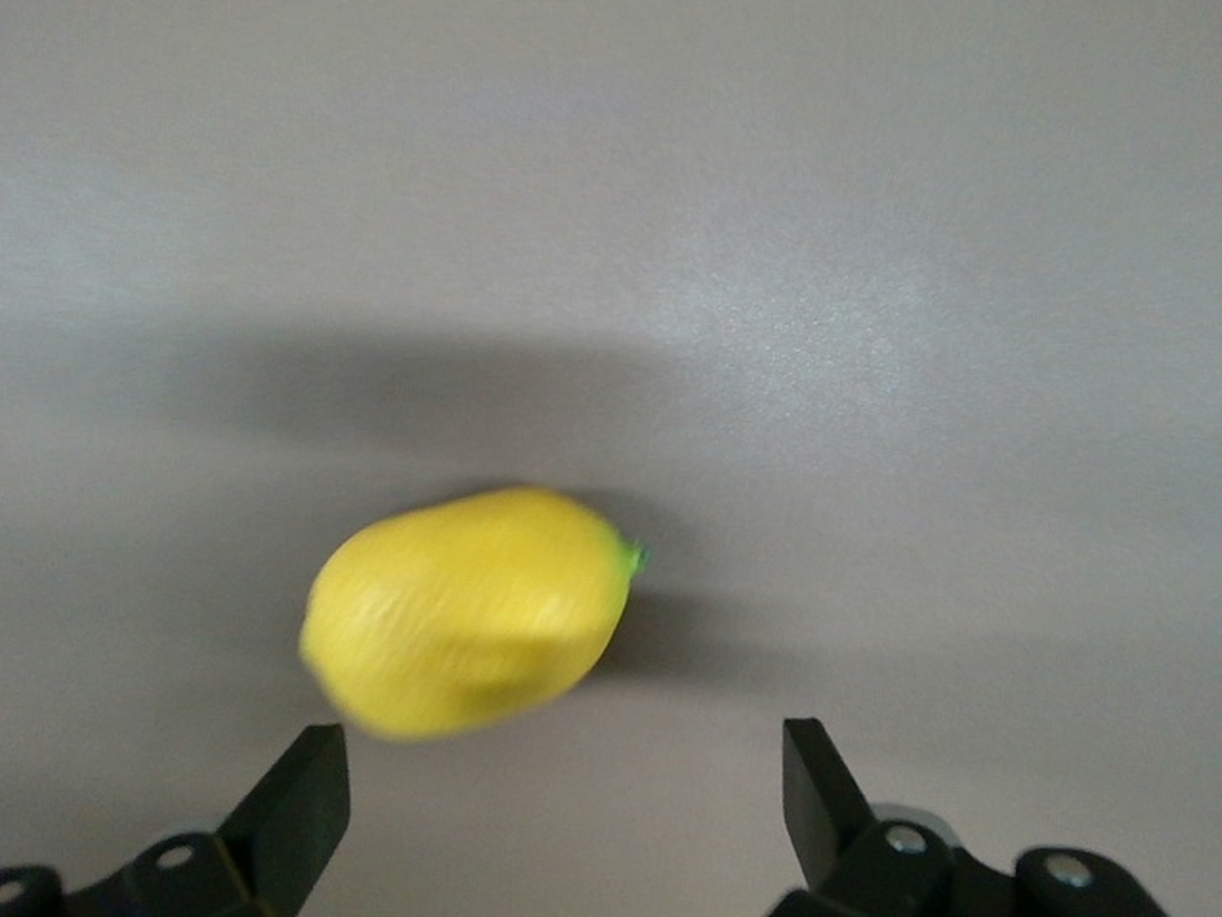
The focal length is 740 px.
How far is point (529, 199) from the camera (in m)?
0.215
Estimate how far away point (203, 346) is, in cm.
22.1
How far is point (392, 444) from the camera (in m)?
0.225
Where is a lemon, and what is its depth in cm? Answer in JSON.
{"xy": [461, 612], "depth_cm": 18.4}
